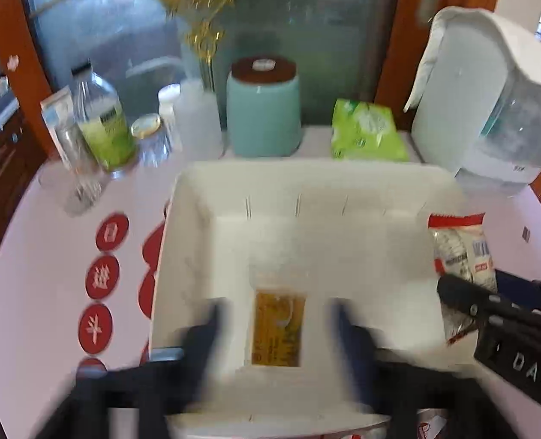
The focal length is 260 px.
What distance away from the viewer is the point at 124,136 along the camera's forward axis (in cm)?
34.3

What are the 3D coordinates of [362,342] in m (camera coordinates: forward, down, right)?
(0.084, 0.044, 0.033)

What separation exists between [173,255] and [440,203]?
1.013 feet

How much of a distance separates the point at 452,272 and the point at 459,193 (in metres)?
0.177

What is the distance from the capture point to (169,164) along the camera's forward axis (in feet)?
1.281

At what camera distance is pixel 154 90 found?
38.3 cm

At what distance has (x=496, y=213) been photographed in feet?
1.119

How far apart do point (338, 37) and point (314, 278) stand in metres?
0.381

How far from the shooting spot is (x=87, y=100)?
0.918ft

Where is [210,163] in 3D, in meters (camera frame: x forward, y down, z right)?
(0.260, -0.058, -0.061)

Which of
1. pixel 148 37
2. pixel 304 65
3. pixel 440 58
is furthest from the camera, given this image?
pixel 304 65

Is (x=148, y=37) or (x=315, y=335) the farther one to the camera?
(x=148, y=37)

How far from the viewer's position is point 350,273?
28.2 cm

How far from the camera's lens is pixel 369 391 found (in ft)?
0.219

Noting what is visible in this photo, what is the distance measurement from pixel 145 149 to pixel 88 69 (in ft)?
0.532

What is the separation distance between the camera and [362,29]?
33.6cm

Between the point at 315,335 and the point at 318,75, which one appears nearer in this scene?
the point at 315,335

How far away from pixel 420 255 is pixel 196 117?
1.117 ft

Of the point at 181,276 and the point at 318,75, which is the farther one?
the point at 318,75

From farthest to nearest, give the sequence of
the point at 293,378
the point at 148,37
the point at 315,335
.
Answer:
the point at 148,37
the point at 315,335
the point at 293,378

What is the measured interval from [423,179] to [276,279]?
0.699ft

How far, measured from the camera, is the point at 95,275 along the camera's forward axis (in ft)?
0.913

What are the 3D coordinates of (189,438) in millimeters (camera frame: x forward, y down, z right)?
(178, 208, -80)
